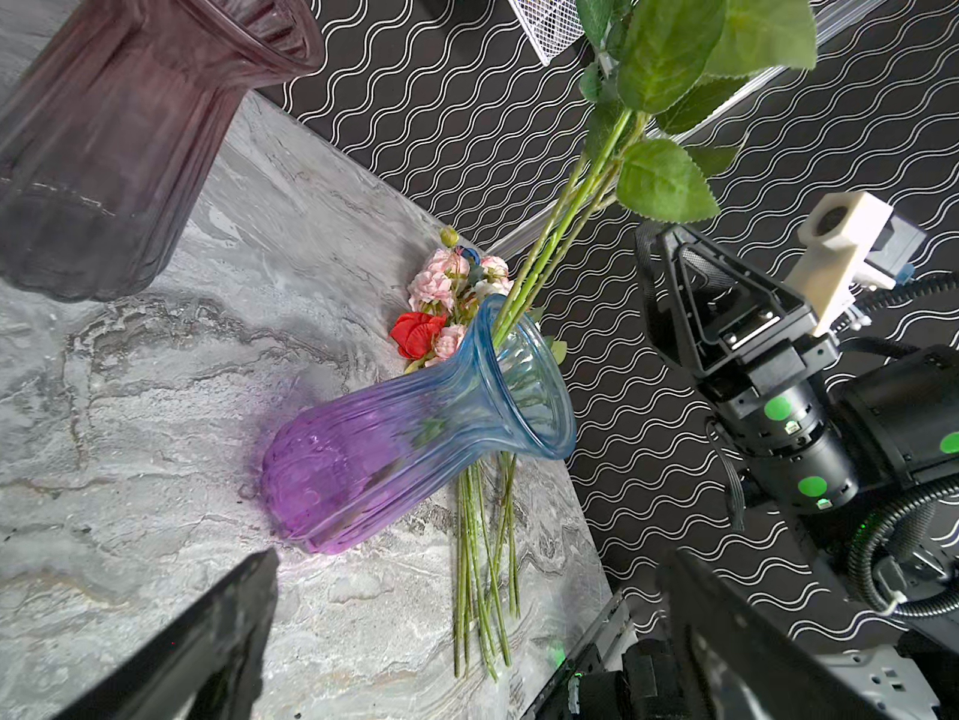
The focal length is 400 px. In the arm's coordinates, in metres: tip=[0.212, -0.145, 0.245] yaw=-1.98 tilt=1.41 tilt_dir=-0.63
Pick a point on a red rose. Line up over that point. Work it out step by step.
Red rose: at (415, 331)
Spot straight below the gripper: (92, 693)
Error right in the image ≈ 0.134 m
Error up in the image ≈ 0.343 m
Image right, in the arm's axes = (cos(yaw), sin(yaw)) = (cos(-1.98), sin(-1.98)) = (-0.398, -0.917)
Image up, in the arm's axes = (-sin(yaw), cos(yaw)) = (0.917, -0.398)
Move = error right × image right + error up × image up = 0.134 × (-0.398, -0.917) + 0.343 × (0.917, -0.398) = (0.261, -0.259) m
Target = tip + move = (0.212, -0.145) + (0.261, -0.259) = (0.473, -0.404) m
Length of the move = √(0.261² + (-0.259)²) = 0.368 m
Lined up to begin with (within 0.02 m)? 0.368 ≥ 0.02, so no
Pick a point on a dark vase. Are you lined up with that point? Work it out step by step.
Dark vase: at (71, 188)
Spot straight below the gripper: (92, 693)
Error right in the image ≈ -0.142 m
Error up in the image ≈ 0.167 m
Image right, in the arm's axes = (cos(yaw), sin(yaw)) = (cos(-1.98), sin(-1.98)) = (-0.398, -0.917)
Image up, in the arm's axes = (-sin(yaw), cos(yaw)) = (0.917, -0.398)
Move = error right × image right + error up × image up = -0.142 × (-0.398, -0.917) + 0.167 × (0.917, -0.398) = (0.210, 0.064) m
Target = tip + move = (0.212, -0.145) + (0.210, 0.064) = (0.422, -0.081) m
Length of the move = √(0.210² + 0.064²) = 0.220 m
Lined up (within 0.02 m)? 0.220 ≥ 0.02, so no
